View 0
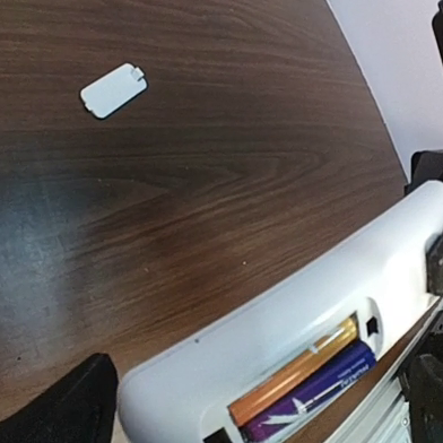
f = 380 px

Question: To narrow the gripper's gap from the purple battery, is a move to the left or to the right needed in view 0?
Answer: right

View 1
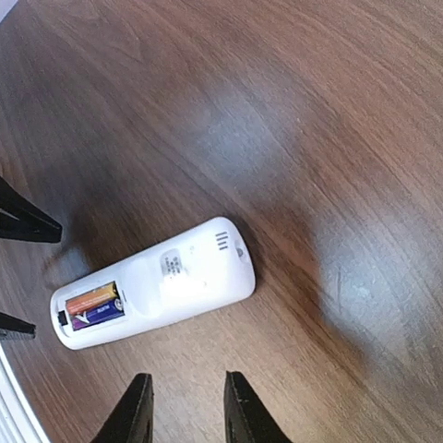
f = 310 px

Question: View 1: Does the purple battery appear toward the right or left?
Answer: left

